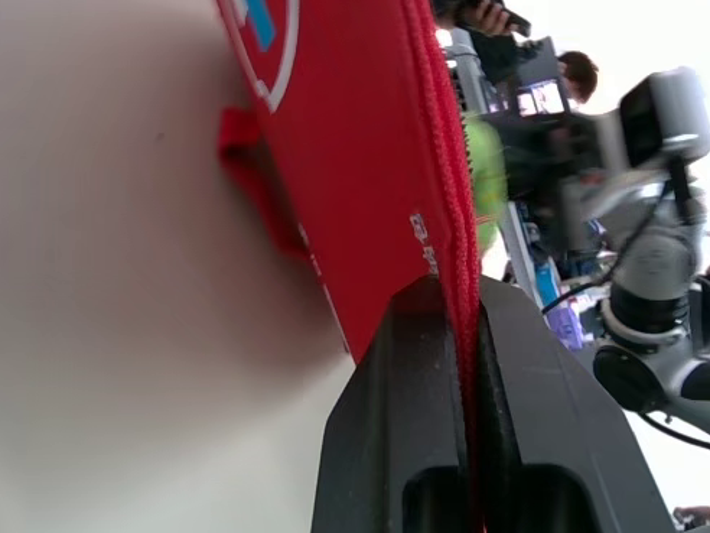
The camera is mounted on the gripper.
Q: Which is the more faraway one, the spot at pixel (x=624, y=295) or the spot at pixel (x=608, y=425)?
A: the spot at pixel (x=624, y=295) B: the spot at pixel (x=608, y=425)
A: A
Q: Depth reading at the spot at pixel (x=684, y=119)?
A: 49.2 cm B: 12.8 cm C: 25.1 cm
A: C
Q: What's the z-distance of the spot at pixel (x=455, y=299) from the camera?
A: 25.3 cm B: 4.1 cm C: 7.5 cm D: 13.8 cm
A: C
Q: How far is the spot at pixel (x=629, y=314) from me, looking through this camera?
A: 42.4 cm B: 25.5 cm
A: A
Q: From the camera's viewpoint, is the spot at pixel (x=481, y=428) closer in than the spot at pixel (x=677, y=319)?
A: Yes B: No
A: A
